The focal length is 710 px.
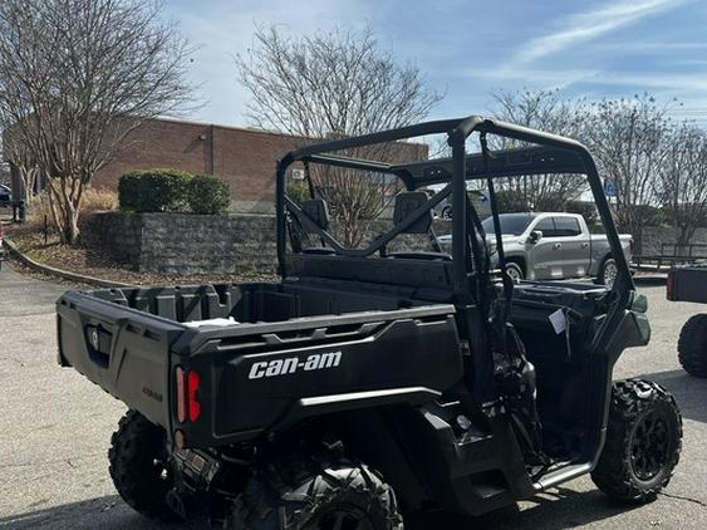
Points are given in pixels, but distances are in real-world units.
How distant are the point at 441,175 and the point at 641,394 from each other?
1.80 metres

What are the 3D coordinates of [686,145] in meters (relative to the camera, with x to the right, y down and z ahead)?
(10.80, -3.89, 22.57)

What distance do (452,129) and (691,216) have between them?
2350cm

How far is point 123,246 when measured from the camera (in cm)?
1486

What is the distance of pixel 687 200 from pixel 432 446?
927 inches

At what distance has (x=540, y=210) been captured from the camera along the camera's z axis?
19.5 metres

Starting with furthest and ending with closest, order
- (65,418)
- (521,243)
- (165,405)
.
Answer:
(521,243) → (65,418) → (165,405)

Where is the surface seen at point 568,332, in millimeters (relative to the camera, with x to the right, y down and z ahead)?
(1203, 377, 3918)

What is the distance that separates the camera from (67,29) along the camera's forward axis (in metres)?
14.6

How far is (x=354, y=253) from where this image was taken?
3.82 meters

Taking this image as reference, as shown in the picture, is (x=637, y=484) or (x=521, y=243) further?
(x=521, y=243)

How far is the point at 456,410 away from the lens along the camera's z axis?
317cm

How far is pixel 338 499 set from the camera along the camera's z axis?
2.66 meters

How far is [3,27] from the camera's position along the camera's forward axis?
575 inches

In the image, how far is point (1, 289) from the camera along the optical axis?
41.2 feet

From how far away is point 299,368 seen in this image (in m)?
2.57

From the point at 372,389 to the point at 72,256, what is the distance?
1383 cm

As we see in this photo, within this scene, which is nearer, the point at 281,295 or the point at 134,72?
the point at 281,295

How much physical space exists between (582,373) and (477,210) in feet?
3.77

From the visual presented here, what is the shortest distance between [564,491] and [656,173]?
20977 mm

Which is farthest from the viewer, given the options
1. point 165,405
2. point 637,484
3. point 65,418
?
point 65,418

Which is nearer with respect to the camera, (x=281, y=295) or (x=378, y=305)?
(x=378, y=305)

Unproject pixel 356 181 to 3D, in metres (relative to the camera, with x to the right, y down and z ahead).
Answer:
(0.05, -1.65, 13.95)
